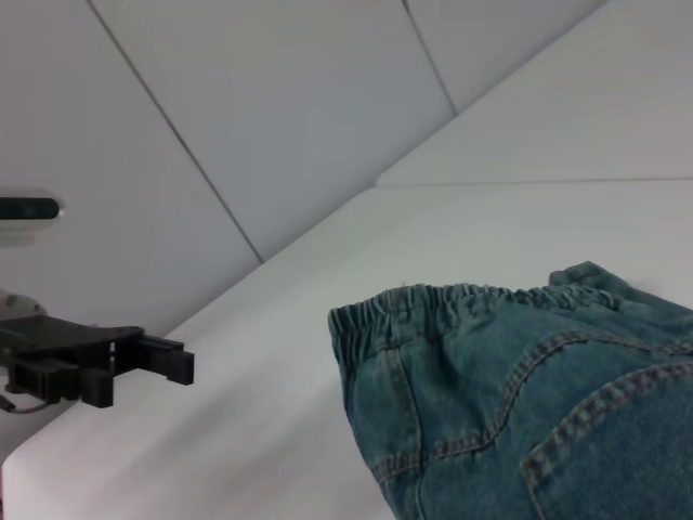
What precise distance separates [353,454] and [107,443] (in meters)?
0.333

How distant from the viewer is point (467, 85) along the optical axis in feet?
3.415

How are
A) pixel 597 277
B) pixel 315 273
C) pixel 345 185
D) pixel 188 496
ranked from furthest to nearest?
pixel 345 185
pixel 315 273
pixel 188 496
pixel 597 277

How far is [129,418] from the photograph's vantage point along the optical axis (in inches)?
26.87

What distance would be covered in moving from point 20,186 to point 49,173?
0.035m

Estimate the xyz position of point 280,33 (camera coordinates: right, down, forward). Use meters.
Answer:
(-0.096, -0.303, 0.875)

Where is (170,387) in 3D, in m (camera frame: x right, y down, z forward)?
(-0.193, 0.133, 0.695)

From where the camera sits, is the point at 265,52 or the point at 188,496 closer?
the point at 188,496

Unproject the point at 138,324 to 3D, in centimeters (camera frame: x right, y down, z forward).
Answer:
(-27.7, 8.1, 84.6)

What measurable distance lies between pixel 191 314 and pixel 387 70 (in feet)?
1.472

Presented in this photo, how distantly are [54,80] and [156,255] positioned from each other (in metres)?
0.234

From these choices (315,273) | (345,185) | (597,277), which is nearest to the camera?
(597,277)

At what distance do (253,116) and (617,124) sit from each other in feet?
1.484

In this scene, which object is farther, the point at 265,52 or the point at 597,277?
the point at 265,52

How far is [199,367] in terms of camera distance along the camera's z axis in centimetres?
70.1

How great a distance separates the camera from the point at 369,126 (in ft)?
3.171

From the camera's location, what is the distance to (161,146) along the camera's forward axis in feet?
2.700

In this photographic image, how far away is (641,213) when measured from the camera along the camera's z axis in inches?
19.79

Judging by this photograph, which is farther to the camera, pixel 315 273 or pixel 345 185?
pixel 345 185

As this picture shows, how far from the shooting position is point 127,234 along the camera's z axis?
2.691 ft

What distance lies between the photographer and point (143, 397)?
0.714 m

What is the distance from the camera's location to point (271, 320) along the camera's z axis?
2.345ft

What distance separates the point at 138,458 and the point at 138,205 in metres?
0.345
